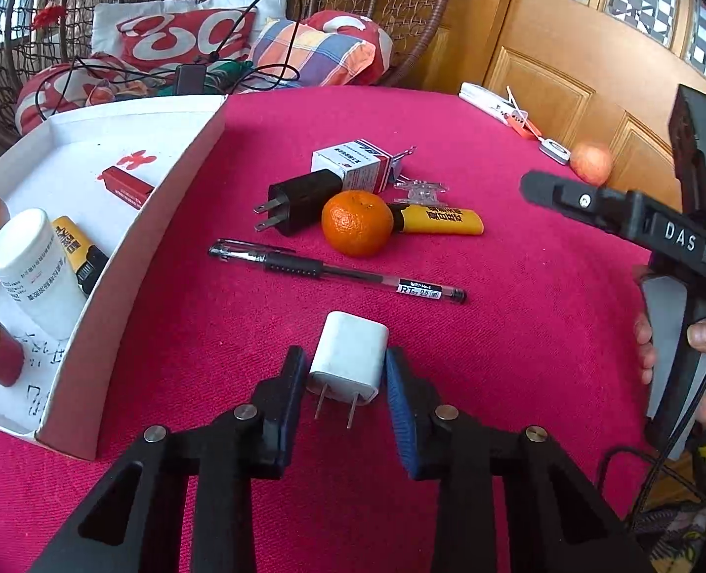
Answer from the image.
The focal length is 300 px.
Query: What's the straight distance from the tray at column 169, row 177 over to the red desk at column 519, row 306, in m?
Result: 0.229 m
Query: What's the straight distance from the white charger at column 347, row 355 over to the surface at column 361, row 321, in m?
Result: 0.018 m
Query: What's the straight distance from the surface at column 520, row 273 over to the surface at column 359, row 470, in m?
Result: 0.176 m
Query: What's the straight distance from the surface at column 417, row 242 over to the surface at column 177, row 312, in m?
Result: 0.150 m
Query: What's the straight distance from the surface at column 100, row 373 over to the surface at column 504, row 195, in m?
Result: 0.347 m
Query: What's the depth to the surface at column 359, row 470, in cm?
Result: 10.5 cm
